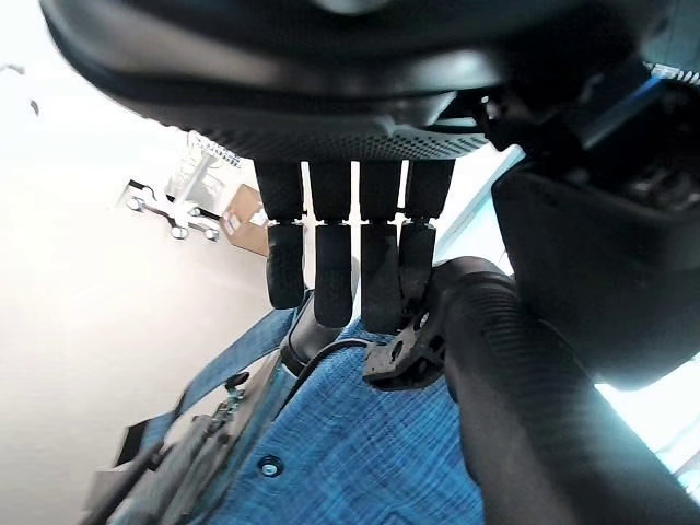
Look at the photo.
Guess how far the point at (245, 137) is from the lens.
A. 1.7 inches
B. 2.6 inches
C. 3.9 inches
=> B
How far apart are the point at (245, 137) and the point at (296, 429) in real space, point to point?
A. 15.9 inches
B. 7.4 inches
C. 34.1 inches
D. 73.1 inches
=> B
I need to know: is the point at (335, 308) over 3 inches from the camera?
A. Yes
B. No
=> A
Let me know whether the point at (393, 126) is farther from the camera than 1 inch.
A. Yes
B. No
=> A
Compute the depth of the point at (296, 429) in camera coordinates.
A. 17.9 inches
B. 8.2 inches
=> B
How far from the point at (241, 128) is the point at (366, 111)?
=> 0.9 inches
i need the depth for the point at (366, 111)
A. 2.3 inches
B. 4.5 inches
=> A
